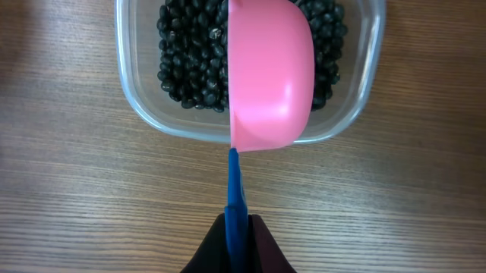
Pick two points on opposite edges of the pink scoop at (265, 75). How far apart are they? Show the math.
Actual size ≈ 3.8 cm
Endpoints: (228, 75), (314, 75)
Size in pixels = 314 - 228 = 86 px
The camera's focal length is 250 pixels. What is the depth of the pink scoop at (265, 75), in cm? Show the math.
Distance from the camera = focal length × actual size / size in pixels = 250 × 3.8 / 86 = 11.0 cm
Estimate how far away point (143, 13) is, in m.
0.154
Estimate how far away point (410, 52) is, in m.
0.221
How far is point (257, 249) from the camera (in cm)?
6.6
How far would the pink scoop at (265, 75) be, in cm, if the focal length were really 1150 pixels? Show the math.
Distance from the camera = focal length × actual size / size in pixels = 1150 × 3.8 / 86 = 50.8 cm
